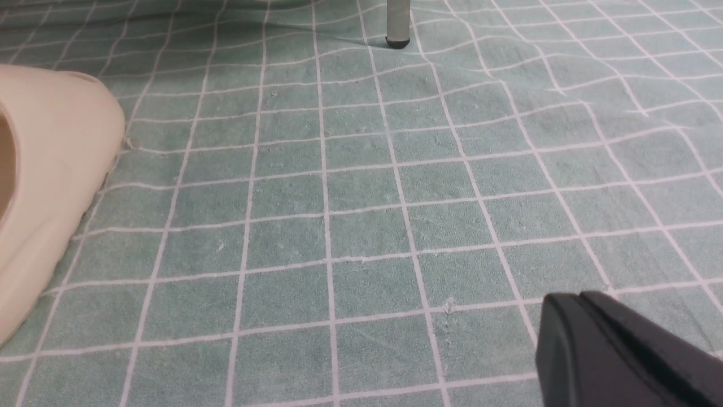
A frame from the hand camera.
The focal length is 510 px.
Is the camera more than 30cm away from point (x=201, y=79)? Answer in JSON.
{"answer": true}

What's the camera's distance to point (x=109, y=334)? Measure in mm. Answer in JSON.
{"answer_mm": 257}

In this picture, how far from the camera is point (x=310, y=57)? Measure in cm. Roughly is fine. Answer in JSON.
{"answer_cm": 46}

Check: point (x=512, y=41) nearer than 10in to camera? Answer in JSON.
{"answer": false}

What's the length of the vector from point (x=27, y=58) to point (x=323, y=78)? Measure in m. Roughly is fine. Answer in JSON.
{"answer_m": 0.29}

